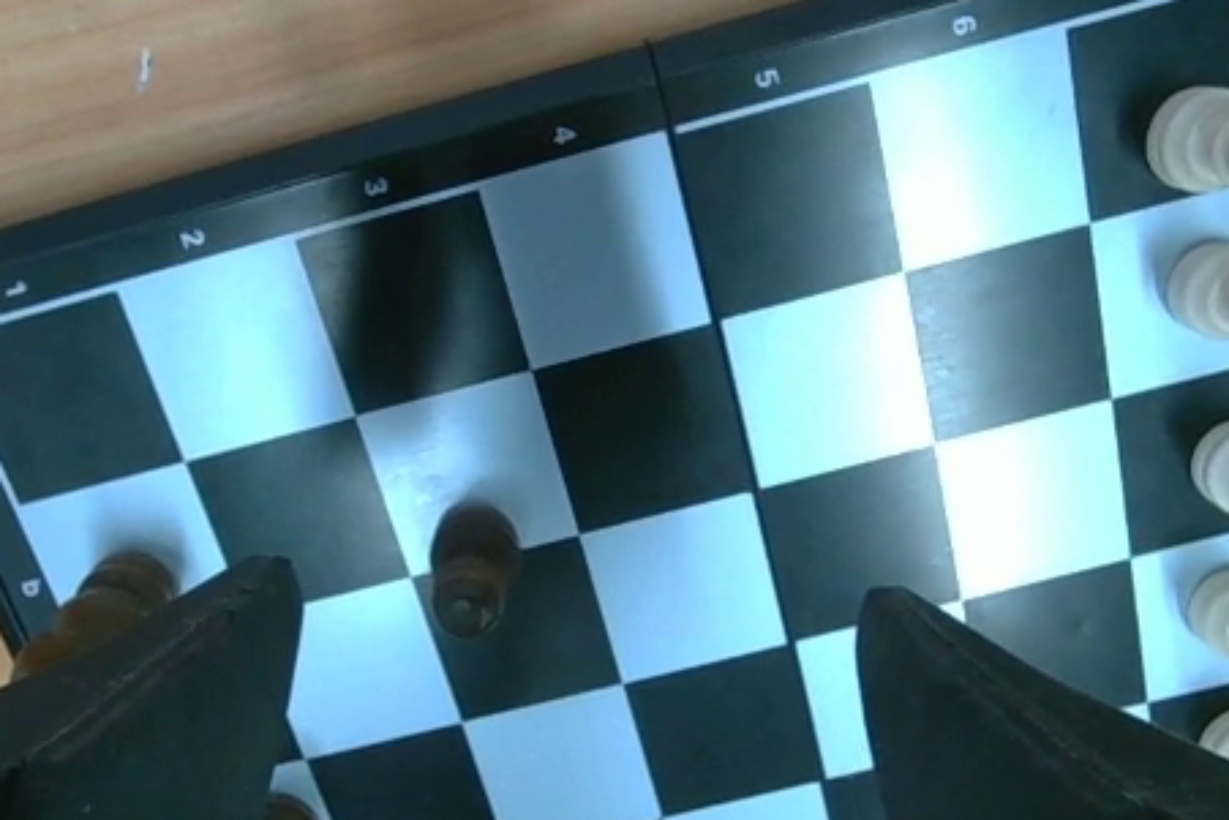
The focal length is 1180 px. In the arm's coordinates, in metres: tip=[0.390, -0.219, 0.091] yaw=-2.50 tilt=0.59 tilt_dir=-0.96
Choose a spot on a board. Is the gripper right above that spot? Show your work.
Board: pixel (707, 298)
Where the gripper would land: (572, 461)
Offset right in the image: about 0.023 m
Offset up in the image: about 0.029 m
Image right, in the arm's axes = (cos(yaw), sin(yaw)) = (cos(-2.50), sin(-2.50)) = (-0.801, -0.598)
Image up, in the arm's axes = (-sin(yaw), cos(yaw)) = (0.598, -0.801)
Move = offset right * image right + offset up * image up = 0.023 * (-0.801, -0.598) + 0.029 * (0.598, -0.801) = (-0.001, -0.037) m
Target = tip + move = (0.390, -0.219) + (-0.001, -0.037) = (0.389, -0.256) m
Length of the move = sqrt((-0.001)^2 + (-0.037)^2) = 0.037 m
Lined up (within 0.02 m)? 0.037 >= 0.02, so no
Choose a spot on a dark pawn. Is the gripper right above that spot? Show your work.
Dark pawn: pixel (475, 548)
Where the gripper would land: (572, 461)
Offset right in the image: about -0.016 m
Offset up in the image: about -0.013 m
Image right, in the arm's axes = (cos(yaw), sin(yaw)) = (cos(-2.50), sin(-2.50)) = (-0.801, -0.598)
Image up, in the arm's axes = (-sin(yaw), cos(yaw)) = (0.598, -0.801)
Move = offset right * image right + offset up * image up = -0.016 * (-0.801, -0.598) + (-0.013) * (0.598, -0.801) = (0.005, 0.020) m
Target = tip + move = (0.390, -0.219) + (0.005, 0.020) = (0.395, -0.199) m
Length of the move = sqrt(0.005^2 + 0.020^2) = 0.021 m
Lined up (within 0.02 m)? 0.021 >= 0.02, so no
